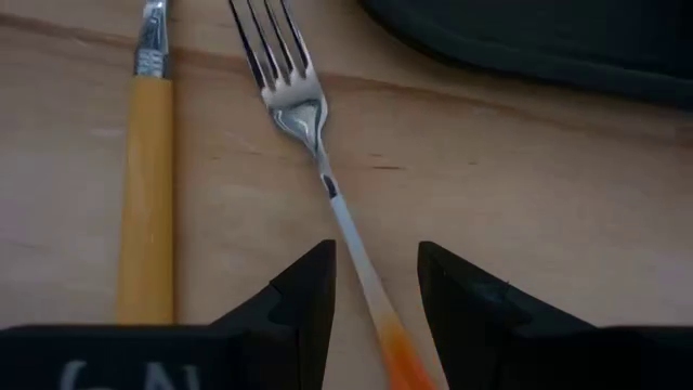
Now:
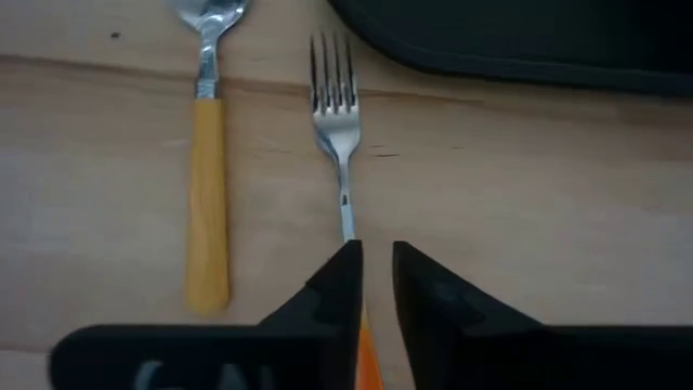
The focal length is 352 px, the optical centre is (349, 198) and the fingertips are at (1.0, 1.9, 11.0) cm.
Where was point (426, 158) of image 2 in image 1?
[437, 174]
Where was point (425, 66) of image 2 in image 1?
[449, 57]
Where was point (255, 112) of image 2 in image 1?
[217, 97]
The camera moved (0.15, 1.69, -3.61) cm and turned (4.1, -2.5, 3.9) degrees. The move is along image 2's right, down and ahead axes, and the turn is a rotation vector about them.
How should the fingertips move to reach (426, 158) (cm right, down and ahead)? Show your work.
Match in image 1: (437, 174)
Lens distortion: small
Corrected for the turn = (437, 174) rotated by (-4.1, 2.5, -3.9) degrees = (452, 193)
Shift in y = 193 - 158 = 35 px
Pixels from centre = 193 - 198 = -5 px
Depth = (focal length * move down - pixels from centre * move ahead) / shift = (352 * 1.69 - (-5) * (-3.61)) / 35 = (594.88 - 18.05) / 35 = 576.83 / 35 = 16.5 cm
Right of the camera = (x - centre x) * depth / focal length = (426 - 349) * 16.5 / 352 = 3.6 cm
Down from the camera = (y - centre y) * depth / focal length = (158 - 198) * 16.5 / 352 = -1.9 cm
Offset = (right, down, depth) - fingertips = (3.6, -1.9, 16.5) - (1.0, 1.9, 11.0) = (2.6, -3.8, 5.5) cm
Would the fingertips close on that exact spot? no
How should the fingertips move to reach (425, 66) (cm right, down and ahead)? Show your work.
Match in image 1: (449, 57)
Lens distortion: small
Corrected for the turn = (449, 57) rotated by (-4.1, 2.5, -3.9) degrees = (454, 77)
Shift in x = 454 - 425 = 29 px
Pixels from centre = 454 - 349 = 105 px
Depth = (focal length * move right - pixels from centre * move ahead) / shift = (352 * 0.15 - 105 * (-3.61)) / 29 = (52.8 - (-379.05)) / 29 = 431.85 / 29 = 14.9 cm
Right of the camera = (x - centre x) * depth / focal length = (425 - 349) * 14.9 / 352 = 3.2 cm
Down from the camera = (y - centre y) * depth / focal length = (66 - 198) * 14.9 / 352 = -5.6 cm
Offset = (right, down, depth) - fingertips = (3.2, -5.6, 14.9) - (1.0, 1.9, 11.0) = (2.2, -7.5, 3.9) cm
Would the fingertips close on that exact spot? no
